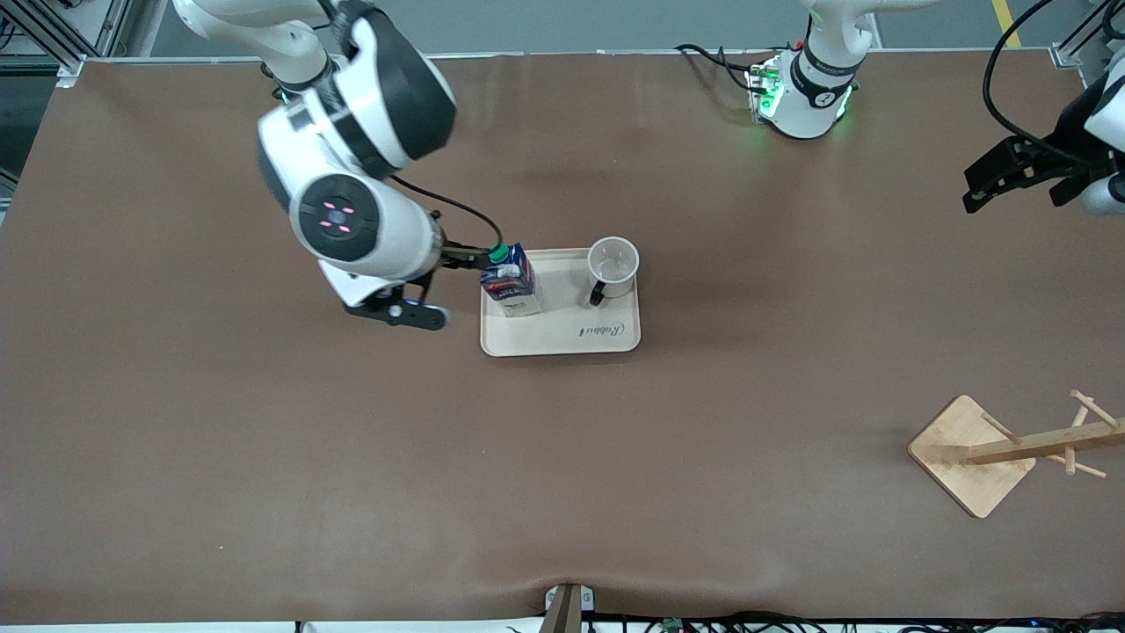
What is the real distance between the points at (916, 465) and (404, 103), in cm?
102.3
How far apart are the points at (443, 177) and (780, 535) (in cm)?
95.8
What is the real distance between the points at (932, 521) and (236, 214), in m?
1.46
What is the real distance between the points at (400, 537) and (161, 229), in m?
0.83
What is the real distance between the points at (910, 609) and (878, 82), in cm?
108.7
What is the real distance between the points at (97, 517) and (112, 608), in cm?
16.0
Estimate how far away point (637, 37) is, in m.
2.41
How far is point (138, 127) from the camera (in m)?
1.31
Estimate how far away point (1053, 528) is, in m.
0.98
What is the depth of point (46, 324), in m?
1.14
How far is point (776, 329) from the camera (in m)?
1.11
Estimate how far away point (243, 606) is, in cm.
96.2
